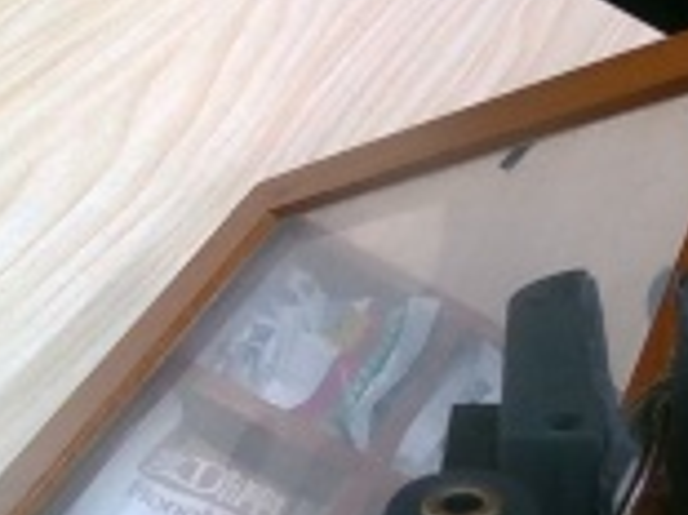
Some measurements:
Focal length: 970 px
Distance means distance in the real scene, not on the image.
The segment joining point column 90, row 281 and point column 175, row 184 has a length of 5.4 cm.
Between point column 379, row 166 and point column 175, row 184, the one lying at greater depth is point column 175, row 184.
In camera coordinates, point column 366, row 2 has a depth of 47.8 cm.
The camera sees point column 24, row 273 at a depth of 34.7 cm.
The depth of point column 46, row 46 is 41.4 cm.
